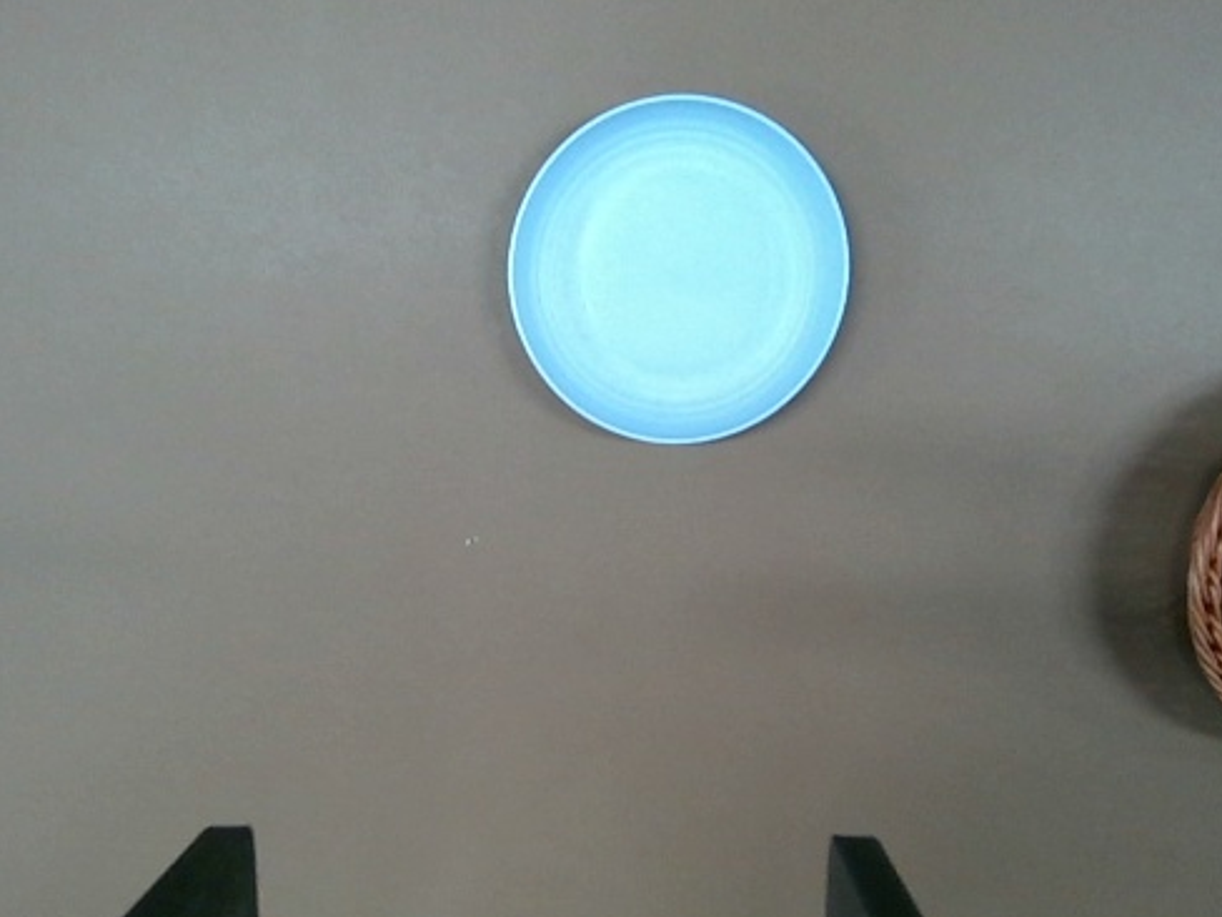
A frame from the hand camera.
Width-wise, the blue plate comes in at 19.8 cm.
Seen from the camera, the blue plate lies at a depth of 58.6 cm.
